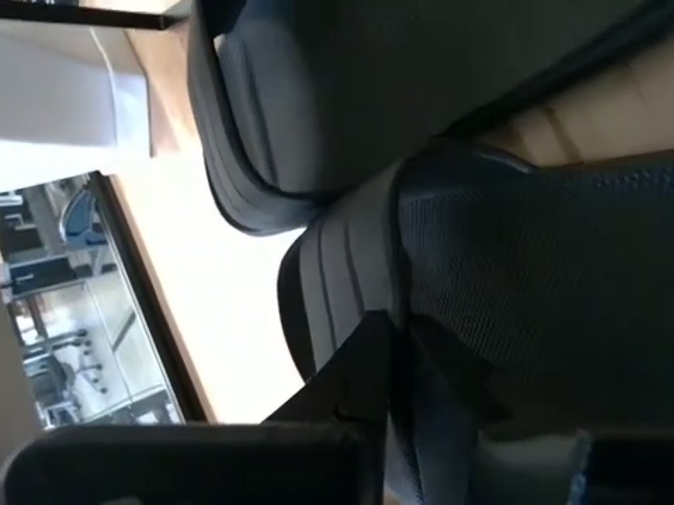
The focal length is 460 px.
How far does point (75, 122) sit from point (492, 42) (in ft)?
0.99

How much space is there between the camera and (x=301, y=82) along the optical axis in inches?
7.22

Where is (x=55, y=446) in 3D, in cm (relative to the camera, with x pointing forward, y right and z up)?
(3.5, -2.1, -1.5)

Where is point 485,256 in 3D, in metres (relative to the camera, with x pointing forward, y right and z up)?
(0.125, 0.042, -0.001)

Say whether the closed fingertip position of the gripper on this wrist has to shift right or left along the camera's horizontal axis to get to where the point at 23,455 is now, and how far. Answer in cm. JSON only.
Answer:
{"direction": "left", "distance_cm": 4.1}

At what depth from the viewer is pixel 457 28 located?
0.421ft

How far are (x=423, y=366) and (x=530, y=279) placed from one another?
0.05m

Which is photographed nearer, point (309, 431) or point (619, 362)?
point (309, 431)

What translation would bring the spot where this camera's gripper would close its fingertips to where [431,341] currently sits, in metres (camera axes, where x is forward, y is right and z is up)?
(-0.023, 0.002, 0.003)

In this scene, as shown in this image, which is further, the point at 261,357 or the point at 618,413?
the point at 261,357

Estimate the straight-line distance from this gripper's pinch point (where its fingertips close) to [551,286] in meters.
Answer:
0.04

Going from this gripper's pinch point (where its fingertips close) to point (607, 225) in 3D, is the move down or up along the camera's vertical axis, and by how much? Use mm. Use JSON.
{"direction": "up", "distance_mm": 27}

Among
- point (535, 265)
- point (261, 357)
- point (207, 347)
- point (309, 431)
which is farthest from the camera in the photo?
point (207, 347)

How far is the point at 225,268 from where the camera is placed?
1.010 feet

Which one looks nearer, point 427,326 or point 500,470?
point 500,470

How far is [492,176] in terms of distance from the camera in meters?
0.12

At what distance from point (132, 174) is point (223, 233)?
0.16 m

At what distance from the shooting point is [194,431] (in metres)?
0.04

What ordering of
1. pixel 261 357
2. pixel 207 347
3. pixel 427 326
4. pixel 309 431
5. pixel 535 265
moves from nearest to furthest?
pixel 309 431, pixel 427 326, pixel 535 265, pixel 261 357, pixel 207 347

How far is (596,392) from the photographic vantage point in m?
0.11

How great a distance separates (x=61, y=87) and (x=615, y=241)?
34.0cm

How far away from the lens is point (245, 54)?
0.673ft

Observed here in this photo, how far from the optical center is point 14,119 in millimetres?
292

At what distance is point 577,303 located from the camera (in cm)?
11.1

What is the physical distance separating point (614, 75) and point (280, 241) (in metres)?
0.17

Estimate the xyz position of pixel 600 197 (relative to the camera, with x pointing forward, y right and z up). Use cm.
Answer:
(10.4, 6.3, 1.3)

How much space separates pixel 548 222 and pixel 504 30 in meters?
0.05
